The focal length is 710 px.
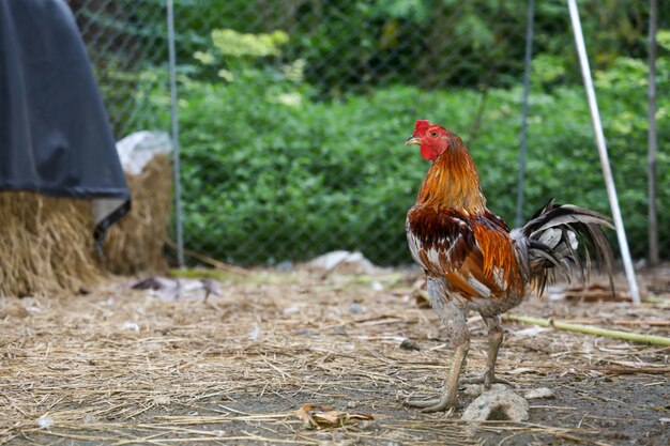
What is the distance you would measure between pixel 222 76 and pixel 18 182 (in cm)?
317

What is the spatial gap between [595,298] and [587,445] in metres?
2.48

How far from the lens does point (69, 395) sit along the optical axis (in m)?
2.35

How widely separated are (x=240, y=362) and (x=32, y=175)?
1846 millimetres

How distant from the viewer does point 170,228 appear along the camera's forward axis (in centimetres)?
582

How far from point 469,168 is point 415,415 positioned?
88 cm

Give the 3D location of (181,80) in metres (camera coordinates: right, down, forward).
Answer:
(-1.41, -1.30, 6.47)

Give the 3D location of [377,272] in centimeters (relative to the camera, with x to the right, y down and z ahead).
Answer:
(34, 40, 572)

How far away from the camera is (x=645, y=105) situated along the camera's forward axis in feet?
20.8

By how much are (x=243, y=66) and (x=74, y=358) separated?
4447mm

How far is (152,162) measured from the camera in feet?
17.3

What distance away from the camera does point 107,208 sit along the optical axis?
4.53 meters

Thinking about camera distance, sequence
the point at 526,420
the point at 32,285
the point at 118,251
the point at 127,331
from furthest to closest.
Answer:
the point at 118,251, the point at 32,285, the point at 127,331, the point at 526,420

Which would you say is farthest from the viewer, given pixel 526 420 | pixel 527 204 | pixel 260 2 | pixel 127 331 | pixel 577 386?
pixel 260 2

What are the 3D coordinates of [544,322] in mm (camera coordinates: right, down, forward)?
(1016, 483, 3430)

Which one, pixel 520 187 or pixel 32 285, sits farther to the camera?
pixel 520 187

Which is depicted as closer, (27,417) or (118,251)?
(27,417)

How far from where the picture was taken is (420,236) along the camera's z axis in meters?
2.39

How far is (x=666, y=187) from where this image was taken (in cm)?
614

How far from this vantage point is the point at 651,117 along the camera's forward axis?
558 centimetres

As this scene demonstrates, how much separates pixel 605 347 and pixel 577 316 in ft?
2.40

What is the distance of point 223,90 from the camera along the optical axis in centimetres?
657

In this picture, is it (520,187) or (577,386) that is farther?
(520,187)
